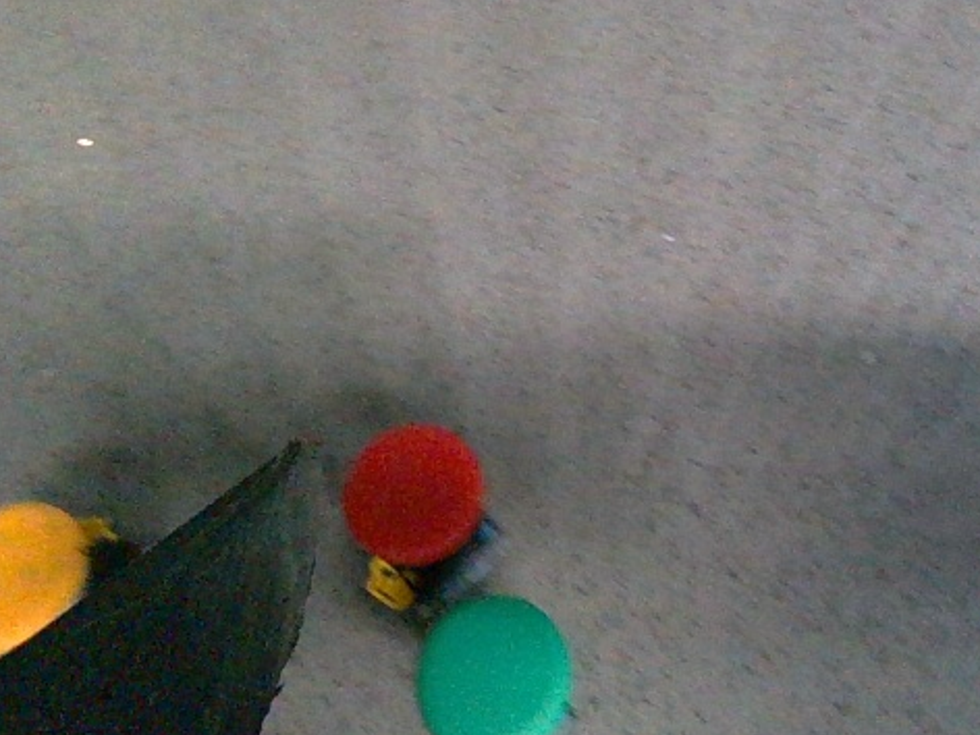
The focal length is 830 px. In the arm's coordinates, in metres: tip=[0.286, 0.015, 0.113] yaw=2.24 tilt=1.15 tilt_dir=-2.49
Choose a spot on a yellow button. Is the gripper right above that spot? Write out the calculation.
Yellow button: at (7, 578)
Going straight down, the gripper lands at: (572, 714)
Error right in the picture ≈ -0.141 m
Error up in the picture ≈ 0.018 m
Picture right, in the arm's axes = (cos(yaw), sin(yaw)) = (cos(2.24), sin(2.24)) = (-0.620, 0.784)
Picture up, in the arm's axes = (-sin(yaw), cos(yaw)) = (-0.784, -0.620)
Move = error right · picture right + error up · picture up = -0.141 · (-0.620, 0.784) + 0.018 · (-0.784, -0.620) = (0.073, -0.122) m
Goal = tip + move = (0.286, 0.015) + (0.073, -0.122) = (0.359, -0.107) m
Distance to move = √(0.073² + (-0.122)²) = 0.142 m
Lined up (within 0.02 m)? 0.142 ≥ 0.02, so no
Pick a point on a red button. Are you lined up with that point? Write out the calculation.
Red button: at (416, 495)
Going straight down, the gripper lands at: (572, 714)
Error right in the picture ≈ -0.043 m
Error up in the picture ≈ 0.039 m
Picture right, in the arm's axes = (cos(yaw), sin(yaw)) = (cos(2.24), sin(2.24)) = (-0.620, 0.784)
Picture up, in the arm's axes = (-sin(yaw), cos(yaw)) = (-0.784, -0.620)
Move = error right · picture right + error up · picture up = -0.043 · (-0.620, 0.784) + 0.039 · (-0.784, -0.620) = (-0.004, -0.058) m
Goal = tip + move = (0.286, 0.015) + (-0.004, -0.058) = (0.282, -0.043) m
Distance to move = √((-0.004)² + (-0.058)²) = 0.058 m
Lined up (within 0.02 m)? 0.058 ≥ 0.02, so no
